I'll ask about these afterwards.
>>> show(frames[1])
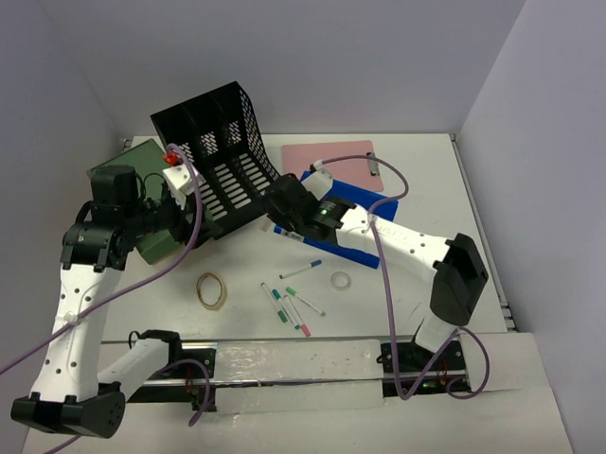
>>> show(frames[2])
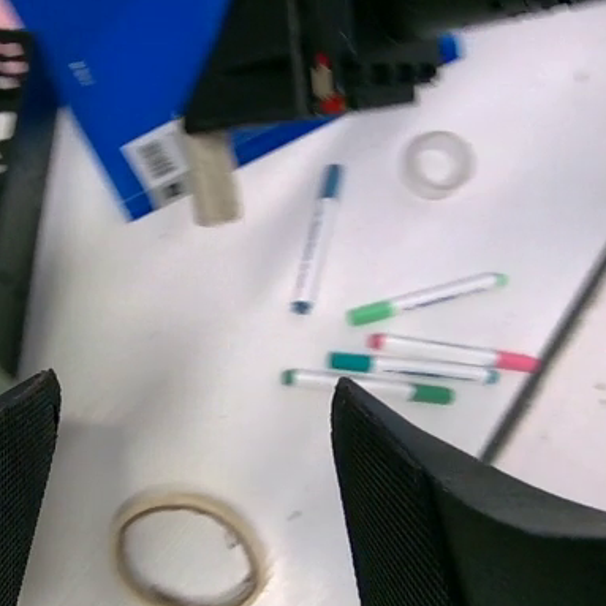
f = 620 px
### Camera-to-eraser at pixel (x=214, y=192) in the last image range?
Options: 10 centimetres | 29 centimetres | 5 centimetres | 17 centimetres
29 centimetres

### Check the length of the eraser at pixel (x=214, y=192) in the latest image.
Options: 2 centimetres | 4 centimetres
4 centimetres

